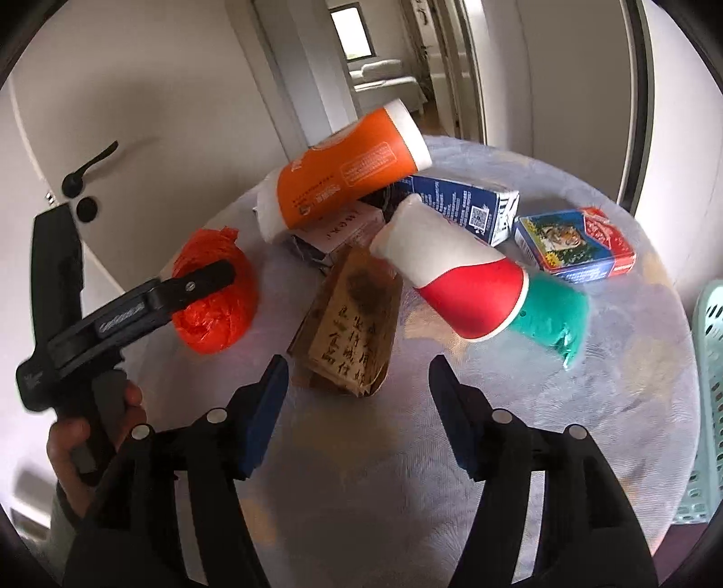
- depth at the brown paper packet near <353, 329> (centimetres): 13
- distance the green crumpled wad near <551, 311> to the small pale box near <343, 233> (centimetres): 14
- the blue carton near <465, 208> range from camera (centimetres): 17
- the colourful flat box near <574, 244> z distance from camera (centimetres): 15
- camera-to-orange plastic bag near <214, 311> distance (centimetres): 17
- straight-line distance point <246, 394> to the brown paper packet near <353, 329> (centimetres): 6
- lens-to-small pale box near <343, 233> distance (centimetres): 19
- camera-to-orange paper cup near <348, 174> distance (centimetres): 15
